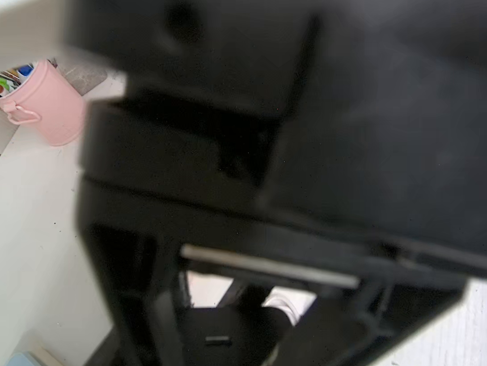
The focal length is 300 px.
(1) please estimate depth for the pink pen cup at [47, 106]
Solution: 43 cm
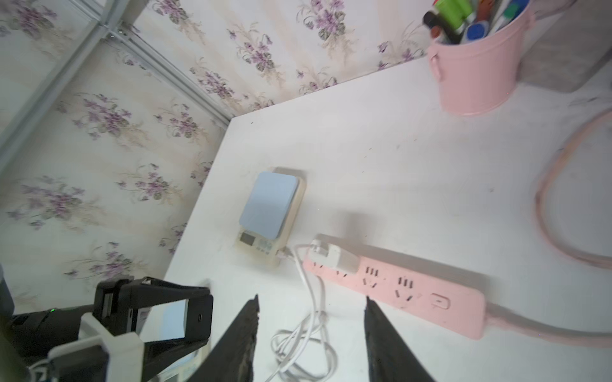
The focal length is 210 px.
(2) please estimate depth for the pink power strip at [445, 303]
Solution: 23 cm
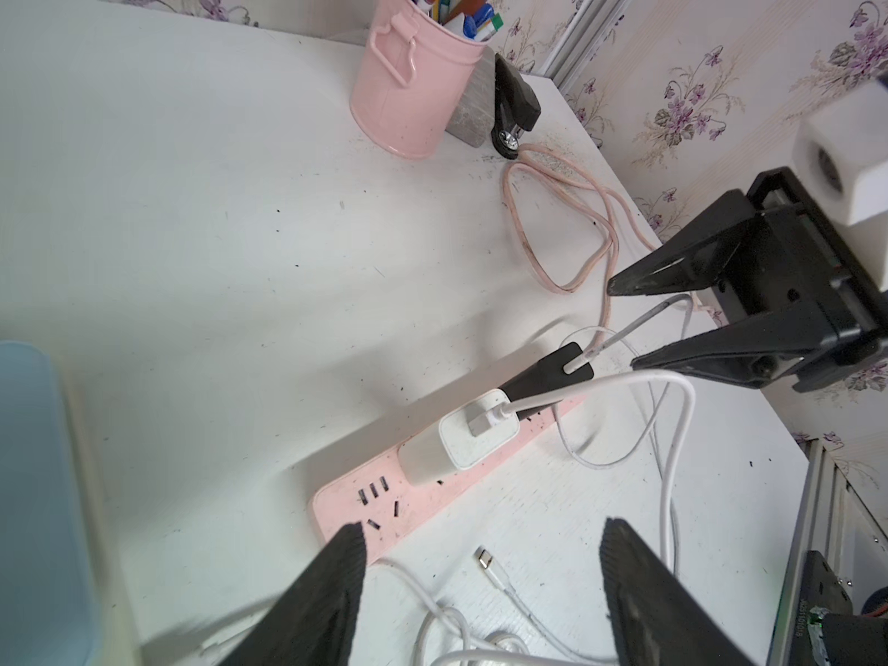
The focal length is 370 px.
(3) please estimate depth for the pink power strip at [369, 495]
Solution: 20 cm
